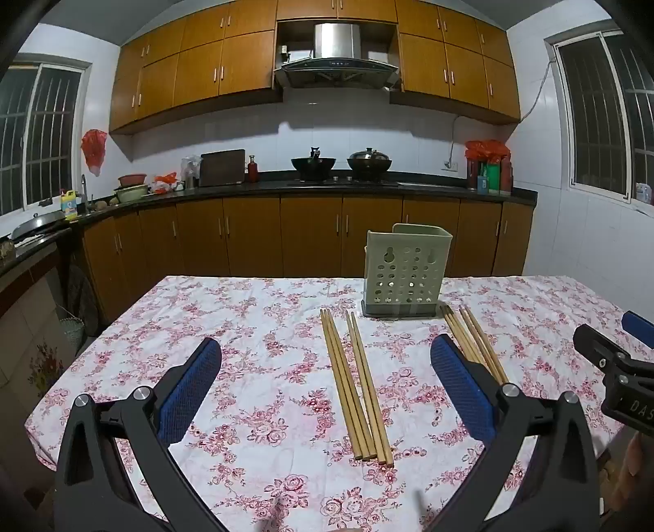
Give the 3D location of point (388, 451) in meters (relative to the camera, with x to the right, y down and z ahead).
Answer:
(0.055, 0.166, 0.176)

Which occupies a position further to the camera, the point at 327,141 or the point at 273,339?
the point at 327,141

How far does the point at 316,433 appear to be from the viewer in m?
0.20

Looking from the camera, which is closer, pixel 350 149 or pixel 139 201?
pixel 139 201

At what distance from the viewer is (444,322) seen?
379 mm

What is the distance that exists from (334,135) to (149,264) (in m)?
1.77

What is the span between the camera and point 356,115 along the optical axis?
175.5 cm

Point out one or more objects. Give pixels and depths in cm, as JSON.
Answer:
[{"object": "table", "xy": [245, 326], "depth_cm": 36.9}, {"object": "pale green perforated utensil holder", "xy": [406, 273], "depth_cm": 37.0}]

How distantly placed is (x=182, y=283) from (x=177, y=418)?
0.52 metres

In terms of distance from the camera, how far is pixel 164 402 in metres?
0.06

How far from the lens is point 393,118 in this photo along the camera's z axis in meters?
1.75

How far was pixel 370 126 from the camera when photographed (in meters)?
1.79

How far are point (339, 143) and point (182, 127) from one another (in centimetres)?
142.9

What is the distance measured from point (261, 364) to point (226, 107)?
2.10 meters

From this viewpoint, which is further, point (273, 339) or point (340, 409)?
point (273, 339)

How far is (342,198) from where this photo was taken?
57.47 inches

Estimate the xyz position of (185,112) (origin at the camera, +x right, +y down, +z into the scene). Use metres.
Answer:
(-1.166, -1.269, 1.571)

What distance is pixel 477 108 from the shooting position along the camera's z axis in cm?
141.7
